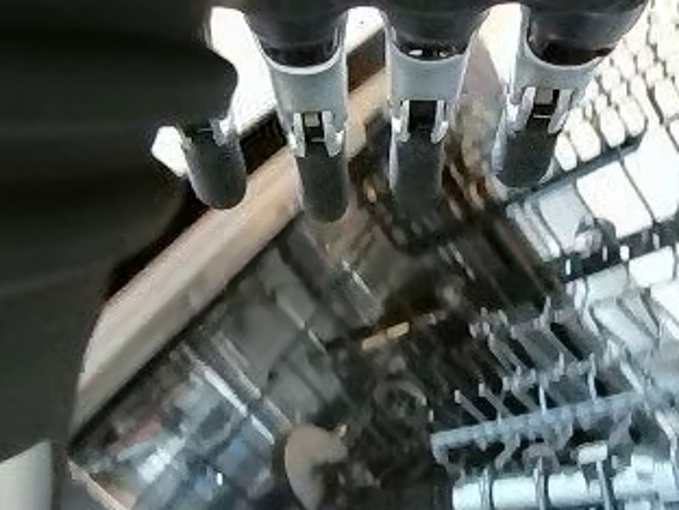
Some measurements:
Query: camera to the spot at pixel (288, 465) distance pls
Result: Approximately 40.4 centimeters.
Query: how far is the spot at pixel (595, 171) from the spot at pixel (288, 465) in real life
Result: Approximately 28.3 centimeters.
Query: Is the spot at pixel (314, 369) in excess of 30 centimeters from the lens?
Result: Yes.
Query: What's the 3D distance the spot at pixel (216, 81) to the spot at pixel (120, 304)?
Result: Approximately 22.5 centimeters.
Query: For this image, determine the depth of the spot at pixel (484, 489).
Result: Approximately 35.2 centimeters.
Query: Length of the straight line joining the spot at pixel (314, 369) and the spot at pixel (484, 489)?
Result: Approximately 15.1 centimeters.
Query: How far away does the spot at pixel (216, 81) sit from the point where this was shot?
Result: Approximately 6.7 centimeters.
